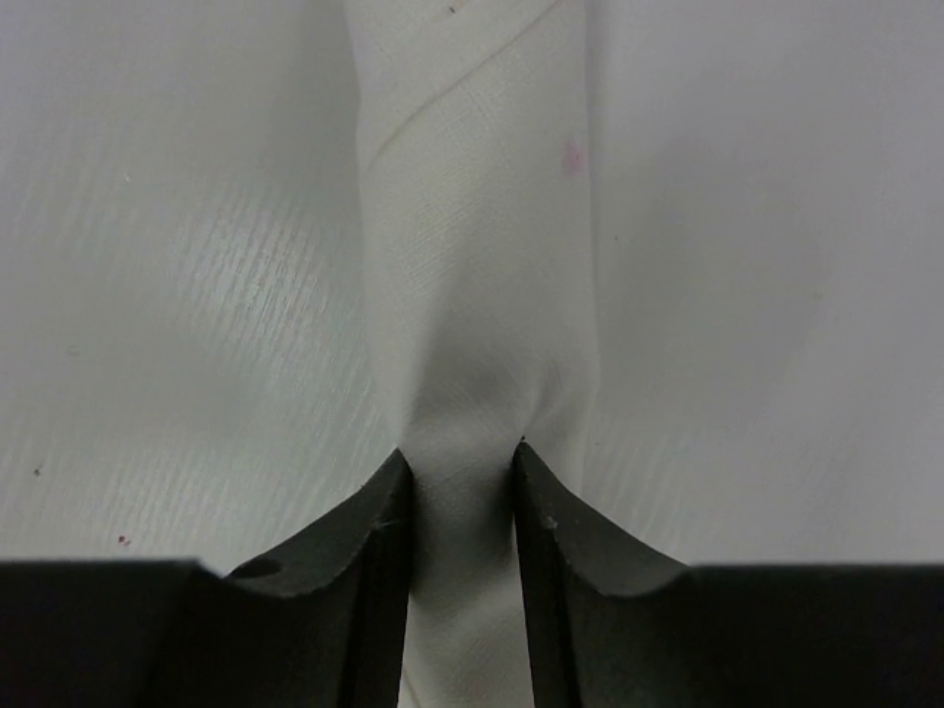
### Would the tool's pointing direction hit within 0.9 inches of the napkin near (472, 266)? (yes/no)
no

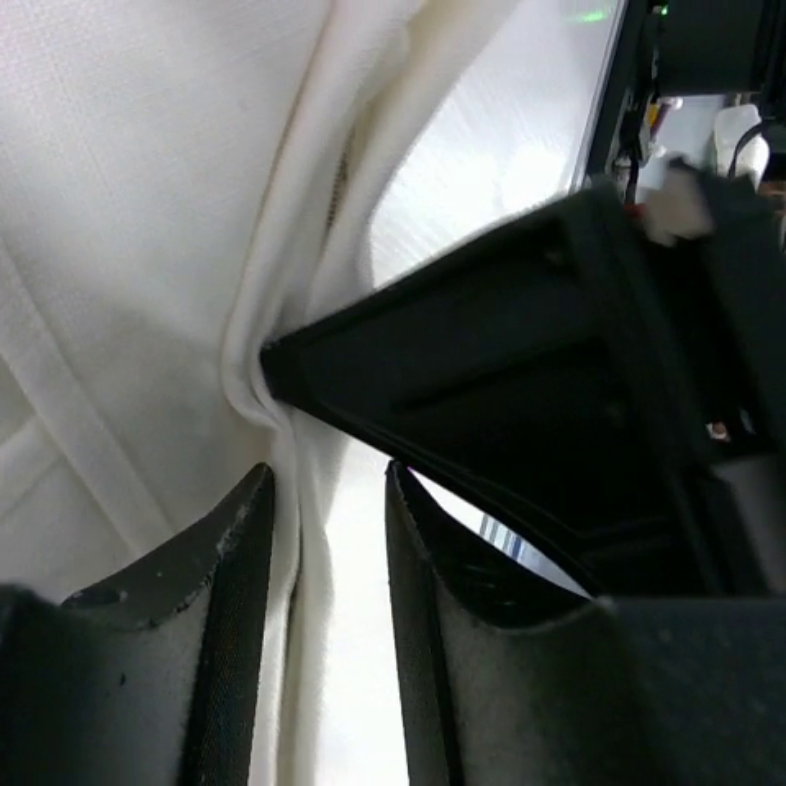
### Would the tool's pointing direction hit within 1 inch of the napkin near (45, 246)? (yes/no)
no

